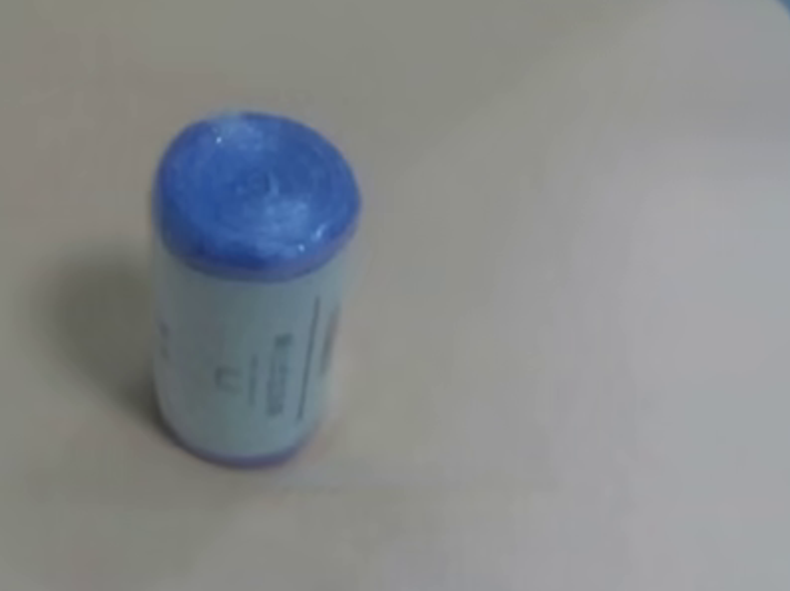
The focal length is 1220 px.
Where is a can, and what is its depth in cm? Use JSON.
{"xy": [253, 295], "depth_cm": 35.1}
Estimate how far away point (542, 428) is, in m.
0.439
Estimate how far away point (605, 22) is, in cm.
56.9
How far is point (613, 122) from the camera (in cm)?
53.1
